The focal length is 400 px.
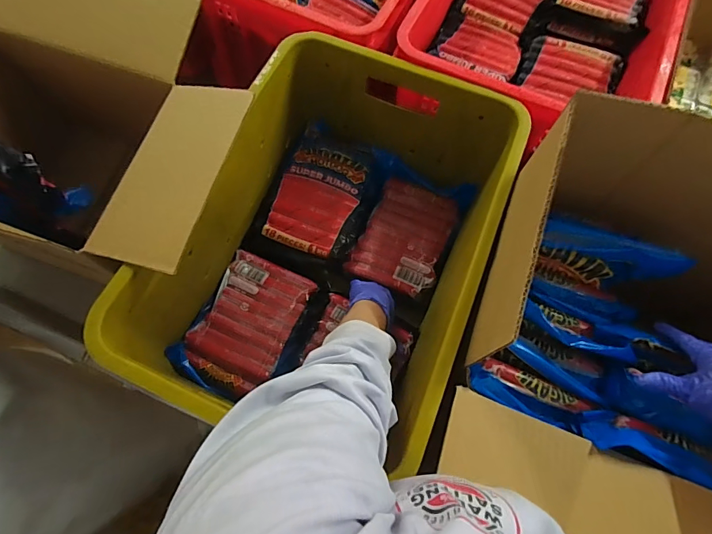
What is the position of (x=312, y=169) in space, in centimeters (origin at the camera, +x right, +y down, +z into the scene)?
(-7.4, -16.4, 66.7)

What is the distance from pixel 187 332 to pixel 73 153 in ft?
1.401

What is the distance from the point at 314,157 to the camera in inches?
26.83

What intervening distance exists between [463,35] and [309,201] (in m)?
0.385

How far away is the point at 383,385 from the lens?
33.3cm

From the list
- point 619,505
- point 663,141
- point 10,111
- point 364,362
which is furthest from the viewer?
point 10,111

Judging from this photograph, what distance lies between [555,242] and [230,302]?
46.0cm

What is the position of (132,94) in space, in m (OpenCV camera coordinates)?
(-0.426, -0.328, 0.737)

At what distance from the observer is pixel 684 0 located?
0.602 metres

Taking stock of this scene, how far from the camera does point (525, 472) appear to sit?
1.211 feet

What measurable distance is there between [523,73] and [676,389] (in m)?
0.509

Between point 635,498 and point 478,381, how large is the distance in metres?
0.159

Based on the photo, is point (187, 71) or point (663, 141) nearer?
point (663, 141)

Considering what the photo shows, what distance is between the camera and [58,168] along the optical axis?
2.300 ft

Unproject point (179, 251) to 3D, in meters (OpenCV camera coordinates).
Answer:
(-0.187, -0.016, 0.412)

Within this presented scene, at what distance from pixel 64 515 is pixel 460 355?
0.759m

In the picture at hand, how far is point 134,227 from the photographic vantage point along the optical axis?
0.433 metres

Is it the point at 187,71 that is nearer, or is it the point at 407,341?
the point at 407,341

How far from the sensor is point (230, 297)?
62.0 cm

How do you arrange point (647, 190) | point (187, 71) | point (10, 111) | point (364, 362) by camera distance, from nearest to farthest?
1. point (364, 362)
2. point (647, 190)
3. point (10, 111)
4. point (187, 71)

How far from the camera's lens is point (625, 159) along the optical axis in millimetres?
451

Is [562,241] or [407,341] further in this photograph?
[407,341]

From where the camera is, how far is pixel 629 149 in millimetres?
439
